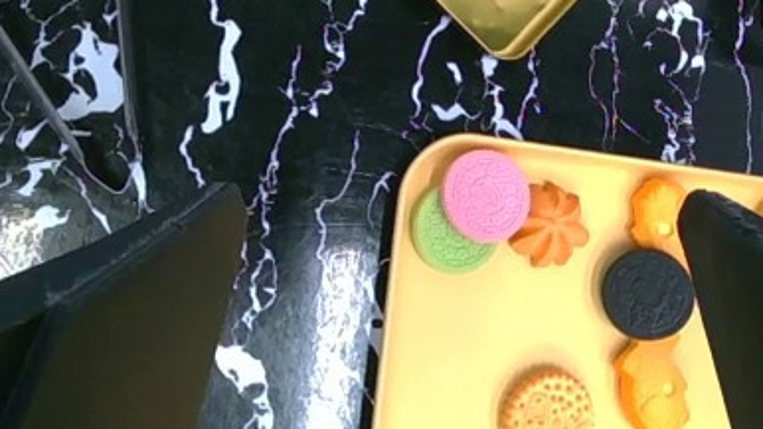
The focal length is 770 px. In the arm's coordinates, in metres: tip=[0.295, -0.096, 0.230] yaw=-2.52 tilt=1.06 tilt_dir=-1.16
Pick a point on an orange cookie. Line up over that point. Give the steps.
Orange cookie: at (546, 408)
Where the gripper would land: (300, 224)
Error right in the image ≈ 0.118 m
Error up in the image ≈ -0.086 m
Image right, in the arm's axes = (cos(yaw), sin(yaw)) = (cos(-2.52), sin(-2.52)) = (-0.813, -0.582)
Image up, in the arm's axes = (-sin(yaw), cos(yaw)) = (0.582, -0.813)
Move = error right × image right + error up × image up = 0.118 × (-0.813, -0.582) + (-0.086) × (0.582, -0.813) = (-0.146, 0.001) m
Goal = tip + move = (0.295, -0.096) + (-0.146, 0.001) = (0.149, -0.095) m
Distance to move = √((-0.146)² + 0.001²) = 0.146 m
Lined up before the move (within 0.02 m)? 0.146 ≥ 0.02, so no
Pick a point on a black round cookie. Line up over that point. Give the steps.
Black round cookie: at (649, 293)
Where the gripper would land: (300, 224)
Error right in the image ≈ 0.170 m
Error up in the image ≈ -0.032 m
Image right, in the arm's axes = (cos(yaw), sin(yaw)) = (cos(-2.52), sin(-2.52)) = (-0.813, -0.582)
Image up, in the arm's axes = (-sin(yaw), cos(yaw)) = (0.582, -0.813)
Move = error right × image right + error up × image up = 0.170 × (-0.813, -0.582) + (-0.032) × (0.582, -0.813) = (-0.157, -0.073) m
Goal = tip + move = (0.295, -0.096) + (-0.157, -0.073) = (0.138, -0.169) m
Distance to move = √((-0.157)² + (-0.073)²) = 0.173 m
Lined up before the move (within 0.02 m)? 0.173 ≥ 0.02, so no
